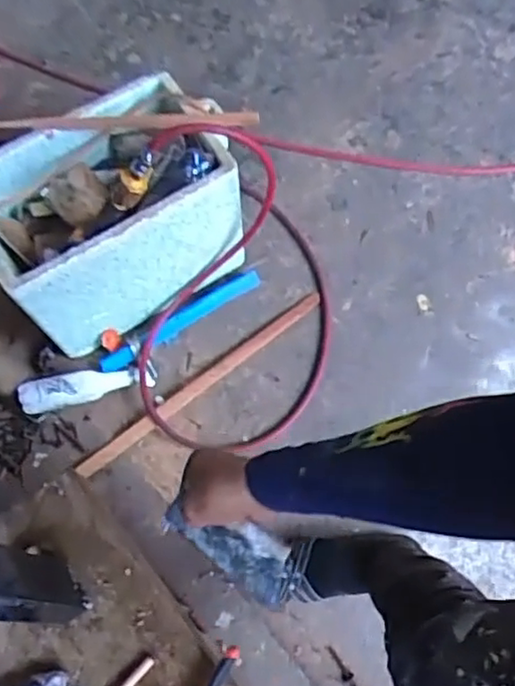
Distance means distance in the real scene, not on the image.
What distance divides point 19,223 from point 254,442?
553 mm

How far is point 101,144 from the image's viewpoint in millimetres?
1202

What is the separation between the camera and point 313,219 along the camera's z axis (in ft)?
4.515

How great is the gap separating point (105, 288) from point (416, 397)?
0.591 metres

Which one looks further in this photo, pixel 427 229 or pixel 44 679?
pixel 427 229

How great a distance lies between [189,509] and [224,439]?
63.9cm

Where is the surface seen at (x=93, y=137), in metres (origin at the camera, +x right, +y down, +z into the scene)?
(-0.270, -0.336, 1.174)

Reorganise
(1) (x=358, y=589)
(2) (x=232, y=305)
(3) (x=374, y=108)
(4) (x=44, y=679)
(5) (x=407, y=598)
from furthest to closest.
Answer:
1. (3) (x=374, y=108)
2. (2) (x=232, y=305)
3. (1) (x=358, y=589)
4. (5) (x=407, y=598)
5. (4) (x=44, y=679)

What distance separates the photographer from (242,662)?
99.6cm

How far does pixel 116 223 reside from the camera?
3.455 ft

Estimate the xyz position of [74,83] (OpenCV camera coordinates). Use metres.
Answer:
(-0.408, -0.574, 1.610)

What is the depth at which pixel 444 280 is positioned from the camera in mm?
1310

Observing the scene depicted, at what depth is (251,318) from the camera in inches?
51.05

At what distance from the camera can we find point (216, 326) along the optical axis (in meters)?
1.290

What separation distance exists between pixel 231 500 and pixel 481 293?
0.910 meters

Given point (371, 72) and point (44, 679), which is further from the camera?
point (371, 72)

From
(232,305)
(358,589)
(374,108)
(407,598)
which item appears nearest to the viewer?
(407,598)

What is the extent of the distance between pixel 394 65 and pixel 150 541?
3.705ft

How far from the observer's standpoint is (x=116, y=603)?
59.1 cm

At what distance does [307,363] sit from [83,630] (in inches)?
30.02

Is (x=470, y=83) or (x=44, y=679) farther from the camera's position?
(x=470, y=83)

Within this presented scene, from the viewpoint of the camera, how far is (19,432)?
121.9 cm

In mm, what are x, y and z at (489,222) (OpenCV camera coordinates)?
(472, -240, 1354)
